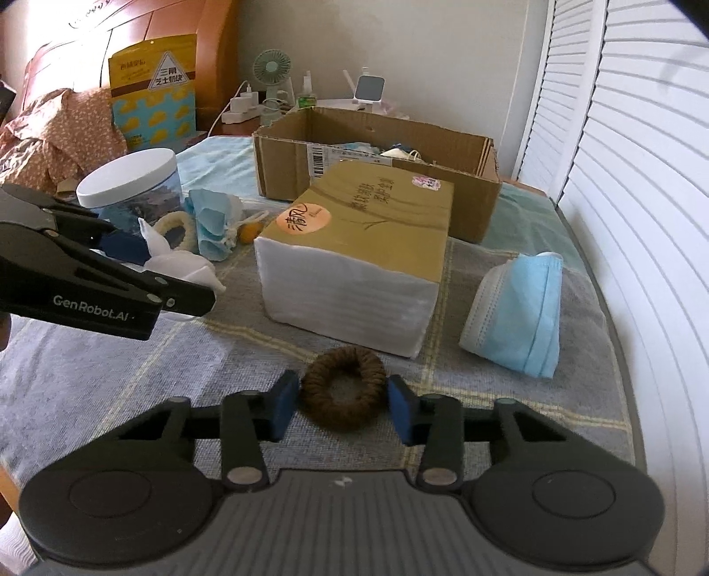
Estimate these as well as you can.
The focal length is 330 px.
What is the distance between the camera and point (517, 85)?
Options: 5.829 metres | 1.369 metres | 2.825 metres | 0.663 metres
Answer: 0.663 metres
Is point (550, 87) nearer to the point the photo was taken from than point (243, 450)?
Options: Yes | No
Answer: No
Need depth of point (171, 327) from the camera.
Options: 0.191 metres | 0.112 metres
Answer: 0.191 metres
I'd like the distance from the camera to point (625, 324).
Options: 0.093 metres | 0.138 metres | 0.205 metres
Answer: 0.205 metres
point (268, 153) further from lens than point (500, 136)
Options: No | Yes
Answer: No
What's the as-the-crow-flies distance from point (243, 450) to point (268, 153)?
Options: 0.155 metres | 0.275 metres
Answer: 0.275 metres
